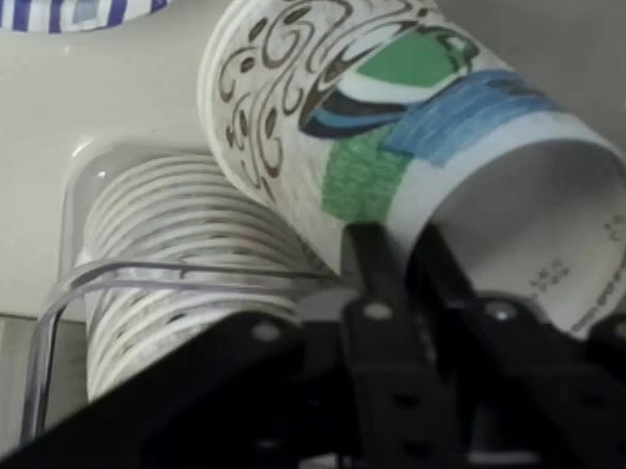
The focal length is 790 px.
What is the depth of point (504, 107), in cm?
16.1
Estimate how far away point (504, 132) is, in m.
0.155
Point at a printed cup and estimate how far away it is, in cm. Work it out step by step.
Location: (376, 127)
Endpoints: (332, 266), (500, 61)
Span in pixels = sqrt((500 - 332)**2 + (266 - 61)**2) = 265 px
True span ~ 6.0 cm
Distance from the camera = focal length * true span / span in pixels = 790 * 6.0 / 265 = 17.9 cm
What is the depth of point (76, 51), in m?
0.305
